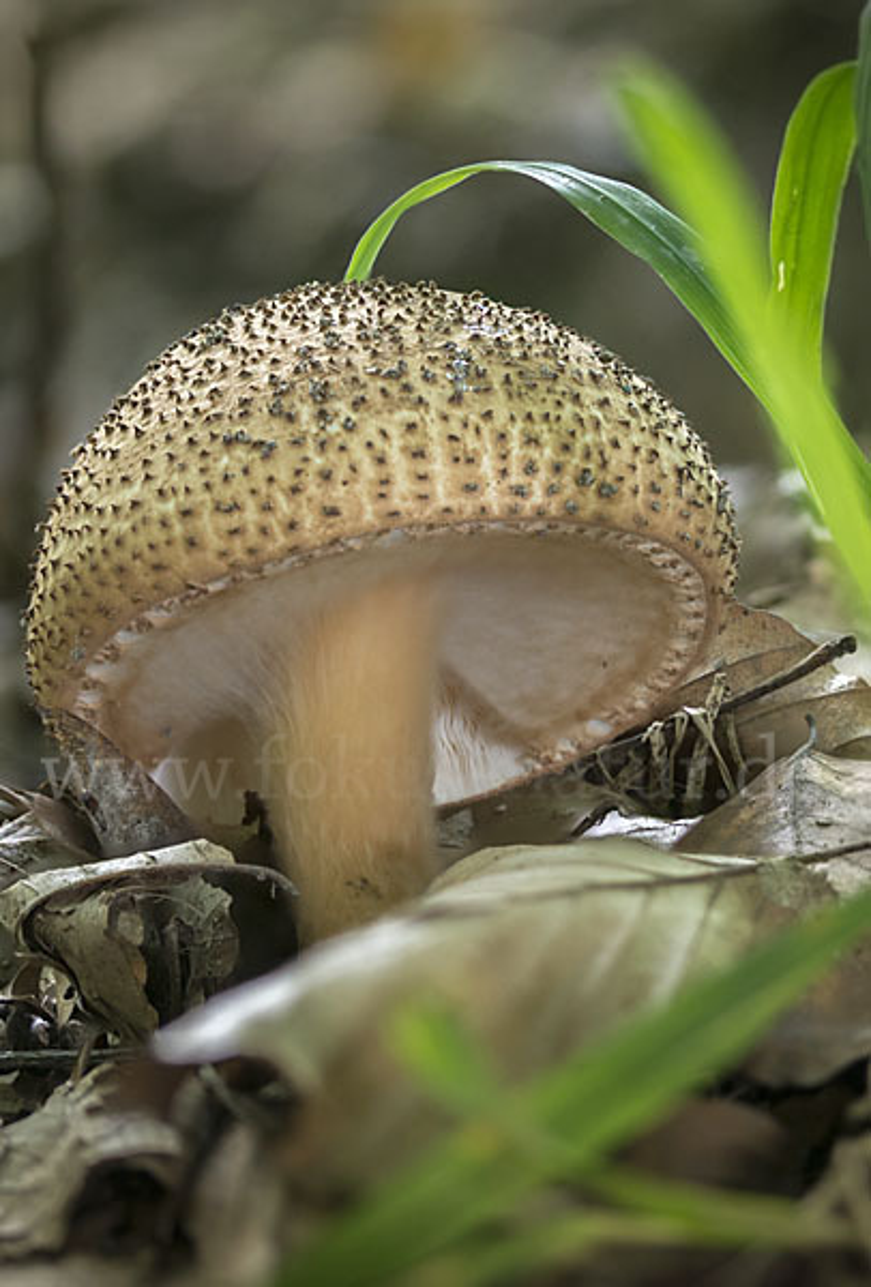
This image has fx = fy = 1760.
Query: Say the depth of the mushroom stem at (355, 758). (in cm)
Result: around 20.6 cm
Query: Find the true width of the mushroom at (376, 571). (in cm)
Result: around 7.9 cm
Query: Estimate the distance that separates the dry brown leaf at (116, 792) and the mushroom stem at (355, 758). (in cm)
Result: around 3.0 cm
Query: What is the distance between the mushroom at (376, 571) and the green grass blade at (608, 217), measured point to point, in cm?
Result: around 4.8 cm
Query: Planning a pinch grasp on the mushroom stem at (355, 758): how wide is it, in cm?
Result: around 2.0 cm
